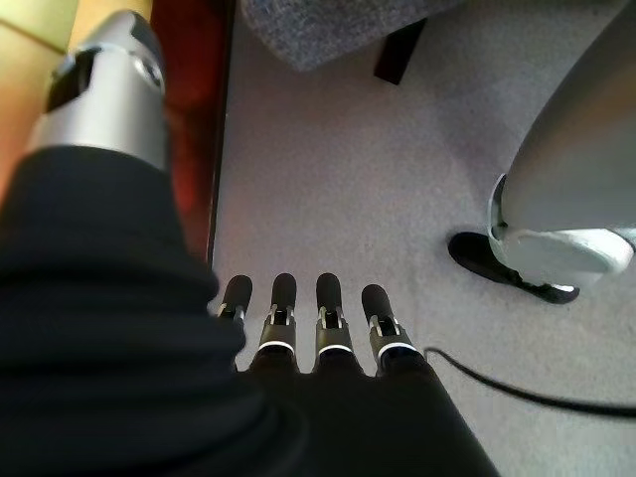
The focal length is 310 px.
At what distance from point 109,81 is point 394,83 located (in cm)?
81.7

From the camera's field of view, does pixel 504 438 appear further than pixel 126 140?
Yes

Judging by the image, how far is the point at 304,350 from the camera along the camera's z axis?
77.3cm

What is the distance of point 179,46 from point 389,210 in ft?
2.778

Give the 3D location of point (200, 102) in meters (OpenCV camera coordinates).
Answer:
(-0.316, -0.391, 1.082)

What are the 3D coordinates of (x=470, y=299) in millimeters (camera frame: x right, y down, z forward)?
(341, 158, 611)

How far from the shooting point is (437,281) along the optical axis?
64.8 centimetres

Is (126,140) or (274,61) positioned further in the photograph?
(274,61)

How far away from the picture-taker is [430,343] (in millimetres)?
633

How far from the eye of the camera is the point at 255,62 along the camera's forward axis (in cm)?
102.8

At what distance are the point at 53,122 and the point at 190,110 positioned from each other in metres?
1.084

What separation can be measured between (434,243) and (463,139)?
0.762 feet

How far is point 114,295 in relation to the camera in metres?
0.051

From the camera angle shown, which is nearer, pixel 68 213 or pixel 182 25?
pixel 68 213

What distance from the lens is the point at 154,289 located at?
0.183ft

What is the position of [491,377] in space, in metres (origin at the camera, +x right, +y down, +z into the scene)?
(0.357, 0.287, 0.575)

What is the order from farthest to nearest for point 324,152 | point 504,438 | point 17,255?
1. point 324,152
2. point 504,438
3. point 17,255

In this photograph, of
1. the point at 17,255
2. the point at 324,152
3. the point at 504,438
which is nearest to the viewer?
the point at 17,255

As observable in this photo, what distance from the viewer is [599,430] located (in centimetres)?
49.4

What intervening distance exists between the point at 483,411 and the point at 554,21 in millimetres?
754

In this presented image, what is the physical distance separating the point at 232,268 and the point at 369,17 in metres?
0.707

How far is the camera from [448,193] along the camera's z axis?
0.672 metres

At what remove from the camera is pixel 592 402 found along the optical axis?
504 millimetres
